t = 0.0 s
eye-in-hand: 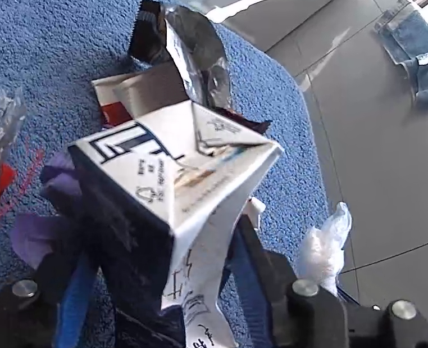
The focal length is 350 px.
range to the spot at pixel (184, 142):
10 cm
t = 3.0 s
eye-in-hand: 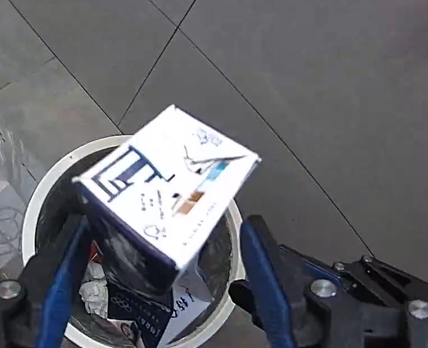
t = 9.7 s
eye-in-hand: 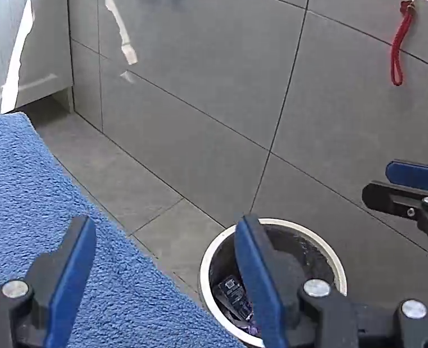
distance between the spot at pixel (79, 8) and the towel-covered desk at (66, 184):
81 cm
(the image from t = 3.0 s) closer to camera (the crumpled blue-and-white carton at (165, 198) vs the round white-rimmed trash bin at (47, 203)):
The crumpled blue-and-white carton
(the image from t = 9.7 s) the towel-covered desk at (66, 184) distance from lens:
34 cm
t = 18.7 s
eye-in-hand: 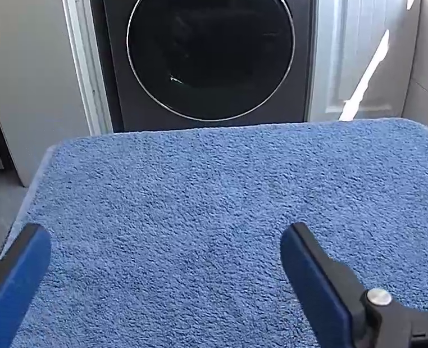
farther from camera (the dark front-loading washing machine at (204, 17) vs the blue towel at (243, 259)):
The dark front-loading washing machine
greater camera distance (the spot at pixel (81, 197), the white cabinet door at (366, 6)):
The white cabinet door at (366, 6)
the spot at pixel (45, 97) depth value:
92 cm
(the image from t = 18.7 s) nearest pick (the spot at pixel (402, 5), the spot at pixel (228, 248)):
The spot at pixel (228, 248)
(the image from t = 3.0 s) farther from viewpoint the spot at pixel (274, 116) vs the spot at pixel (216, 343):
The spot at pixel (216, 343)
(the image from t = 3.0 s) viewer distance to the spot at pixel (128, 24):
47 cm
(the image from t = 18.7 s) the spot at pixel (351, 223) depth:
35 cm
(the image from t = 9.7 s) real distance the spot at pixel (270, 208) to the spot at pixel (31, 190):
58 cm
